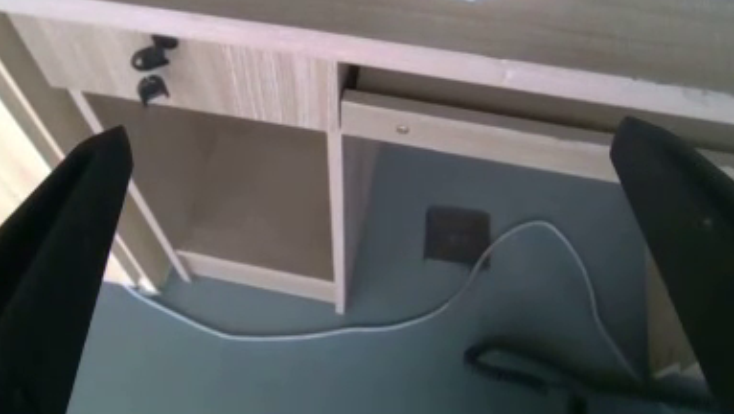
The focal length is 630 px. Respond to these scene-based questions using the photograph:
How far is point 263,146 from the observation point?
1063mm

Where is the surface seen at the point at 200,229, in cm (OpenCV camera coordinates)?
(-26.8, 3.5, 99.0)

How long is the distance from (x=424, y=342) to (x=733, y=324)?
0.965 m

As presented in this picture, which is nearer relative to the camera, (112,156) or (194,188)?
(112,156)

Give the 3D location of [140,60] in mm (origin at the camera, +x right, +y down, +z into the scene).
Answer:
(-179, -116, 475)

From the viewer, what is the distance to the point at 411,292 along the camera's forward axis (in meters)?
1.077

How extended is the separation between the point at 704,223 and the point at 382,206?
1047mm

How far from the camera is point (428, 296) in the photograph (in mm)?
1075

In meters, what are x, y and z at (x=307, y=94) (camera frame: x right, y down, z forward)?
(-0.050, -0.094, 0.518)

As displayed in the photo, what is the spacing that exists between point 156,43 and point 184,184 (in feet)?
1.634

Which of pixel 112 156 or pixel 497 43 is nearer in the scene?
pixel 112 156

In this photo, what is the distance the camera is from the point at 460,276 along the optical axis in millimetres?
1093

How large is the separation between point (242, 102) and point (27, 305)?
0.475 meters

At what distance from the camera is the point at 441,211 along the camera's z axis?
1140 mm

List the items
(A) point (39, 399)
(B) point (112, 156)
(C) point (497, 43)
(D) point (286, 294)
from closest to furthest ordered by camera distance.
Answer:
(A) point (39, 399), (B) point (112, 156), (C) point (497, 43), (D) point (286, 294)

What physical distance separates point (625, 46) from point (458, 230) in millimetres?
703

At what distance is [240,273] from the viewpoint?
1008mm

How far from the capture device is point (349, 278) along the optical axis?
106.0cm

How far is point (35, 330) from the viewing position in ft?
0.282

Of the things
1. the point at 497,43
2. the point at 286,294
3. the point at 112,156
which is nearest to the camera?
the point at 112,156

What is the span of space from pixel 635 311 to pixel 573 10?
0.758 m

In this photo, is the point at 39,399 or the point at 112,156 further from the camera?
the point at 112,156

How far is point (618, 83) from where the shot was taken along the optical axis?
43.1 centimetres
